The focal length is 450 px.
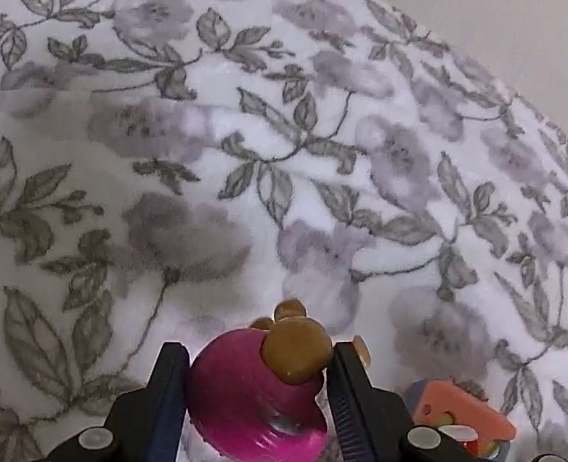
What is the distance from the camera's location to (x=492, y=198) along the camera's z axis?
1.004ft

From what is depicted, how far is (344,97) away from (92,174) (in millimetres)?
178

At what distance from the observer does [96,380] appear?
176mm

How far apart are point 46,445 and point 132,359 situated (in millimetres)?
57

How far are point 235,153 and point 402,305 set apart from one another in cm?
12.8

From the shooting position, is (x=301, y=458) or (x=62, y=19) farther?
(x=62, y=19)

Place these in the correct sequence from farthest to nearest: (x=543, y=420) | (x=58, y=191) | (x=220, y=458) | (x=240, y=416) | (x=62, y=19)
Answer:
(x=62, y=19)
(x=543, y=420)
(x=58, y=191)
(x=220, y=458)
(x=240, y=416)

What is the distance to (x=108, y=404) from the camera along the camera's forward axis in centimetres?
17.3

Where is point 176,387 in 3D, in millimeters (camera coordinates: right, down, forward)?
(-26, 38, 101)

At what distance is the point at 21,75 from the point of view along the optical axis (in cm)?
23.6

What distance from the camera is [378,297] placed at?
239 mm

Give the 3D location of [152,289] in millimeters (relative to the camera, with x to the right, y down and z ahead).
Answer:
(-62, 28, 204)

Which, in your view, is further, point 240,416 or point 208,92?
point 208,92

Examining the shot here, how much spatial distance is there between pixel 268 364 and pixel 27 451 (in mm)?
130

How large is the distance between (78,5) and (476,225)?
329 millimetres

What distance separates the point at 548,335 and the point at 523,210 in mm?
100

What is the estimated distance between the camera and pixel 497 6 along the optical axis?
0.359 meters

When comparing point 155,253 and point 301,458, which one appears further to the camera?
point 155,253

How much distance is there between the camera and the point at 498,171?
1.061 ft

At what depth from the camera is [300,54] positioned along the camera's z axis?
31.4 centimetres

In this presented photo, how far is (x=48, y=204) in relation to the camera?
0.674 ft

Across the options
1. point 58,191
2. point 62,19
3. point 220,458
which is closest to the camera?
point 220,458

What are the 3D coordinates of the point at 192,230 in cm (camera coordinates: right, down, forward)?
(-4.7, 0.0, 22.4)
